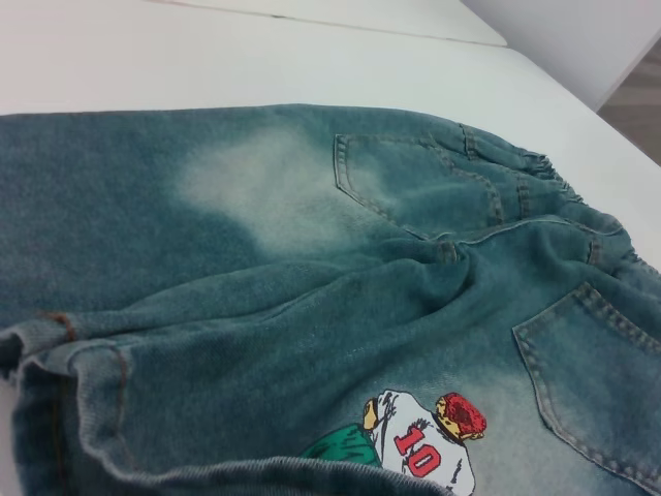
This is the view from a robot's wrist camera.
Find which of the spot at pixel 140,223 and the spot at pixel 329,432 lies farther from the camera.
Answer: The spot at pixel 140,223.
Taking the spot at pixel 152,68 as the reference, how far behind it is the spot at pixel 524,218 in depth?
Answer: 7.9 cm.
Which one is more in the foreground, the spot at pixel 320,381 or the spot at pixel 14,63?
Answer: The spot at pixel 320,381.
